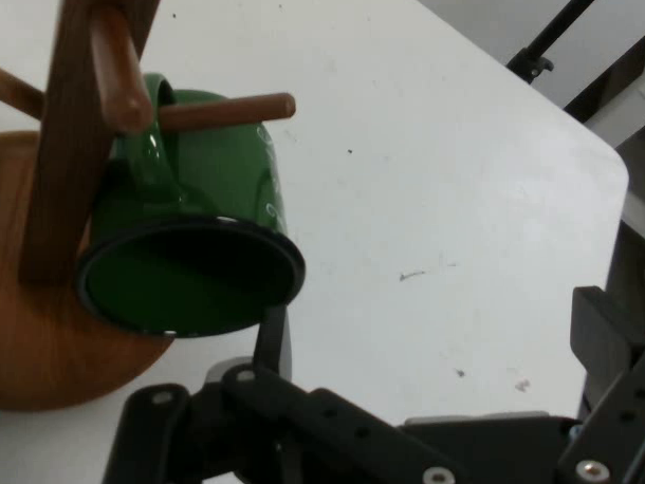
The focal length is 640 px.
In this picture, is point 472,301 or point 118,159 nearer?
point 118,159

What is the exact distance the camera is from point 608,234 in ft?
1.78

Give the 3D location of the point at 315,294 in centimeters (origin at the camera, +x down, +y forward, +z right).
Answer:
(3.3, 39.7, -0.4)

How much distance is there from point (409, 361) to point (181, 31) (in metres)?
0.27

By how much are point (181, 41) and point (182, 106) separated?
242mm

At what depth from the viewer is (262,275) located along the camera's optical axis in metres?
0.29

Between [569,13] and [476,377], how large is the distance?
442 millimetres

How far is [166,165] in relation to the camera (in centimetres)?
22.5

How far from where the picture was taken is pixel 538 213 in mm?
521

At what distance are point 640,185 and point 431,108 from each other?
0.94 meters

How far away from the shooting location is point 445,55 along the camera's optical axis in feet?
1.86

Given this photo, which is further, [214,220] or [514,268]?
[514,268]

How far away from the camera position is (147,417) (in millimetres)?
123

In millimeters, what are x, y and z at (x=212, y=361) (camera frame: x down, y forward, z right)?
(65, 347, -60)

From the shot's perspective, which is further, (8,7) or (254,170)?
(8,7)

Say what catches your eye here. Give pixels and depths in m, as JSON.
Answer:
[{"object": "green mug", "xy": [199, 242], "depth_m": 0.308}]

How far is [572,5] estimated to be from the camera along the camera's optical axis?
2.182 ft

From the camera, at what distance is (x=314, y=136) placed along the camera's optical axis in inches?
18.05
